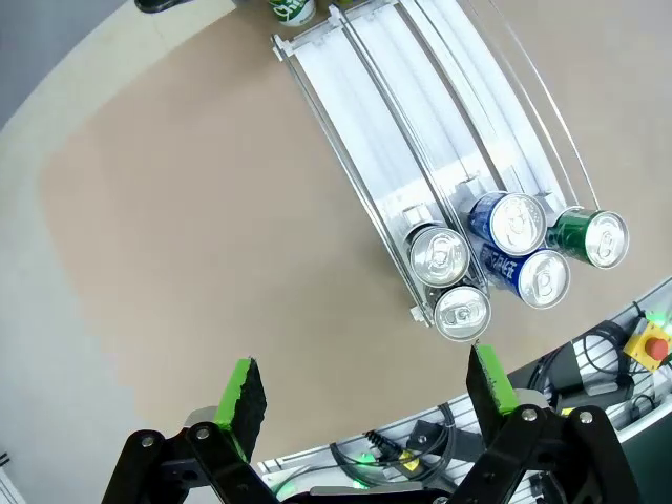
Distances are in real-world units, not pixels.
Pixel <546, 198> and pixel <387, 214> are 18.4 cm apart.
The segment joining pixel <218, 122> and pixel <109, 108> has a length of 19.3 cm.
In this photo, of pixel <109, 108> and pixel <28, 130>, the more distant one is pixel <28, 130>.
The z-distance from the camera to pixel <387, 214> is 43.5 cm.
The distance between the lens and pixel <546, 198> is 37.4 cm.
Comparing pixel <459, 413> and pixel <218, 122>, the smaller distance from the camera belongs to pixel <218, 122>.
